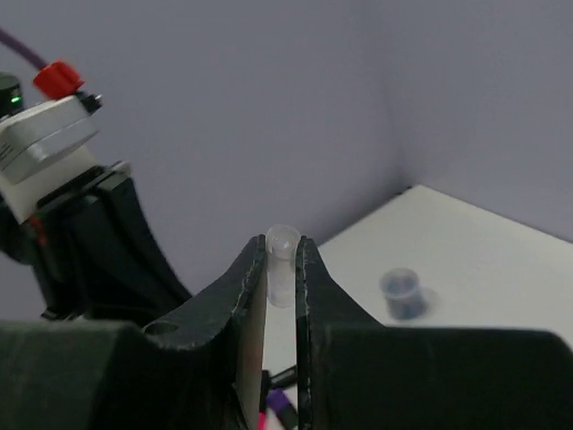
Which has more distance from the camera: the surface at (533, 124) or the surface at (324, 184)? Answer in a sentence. That's the surface at (324, 184).
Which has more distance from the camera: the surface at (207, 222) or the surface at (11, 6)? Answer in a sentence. That's the surface at (207, 222).
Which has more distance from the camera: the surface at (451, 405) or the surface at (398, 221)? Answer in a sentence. That's the surface at (398, 221).
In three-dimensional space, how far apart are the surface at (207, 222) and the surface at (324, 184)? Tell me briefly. approx 0.255 m
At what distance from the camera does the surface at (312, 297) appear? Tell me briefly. About 0.092 m.
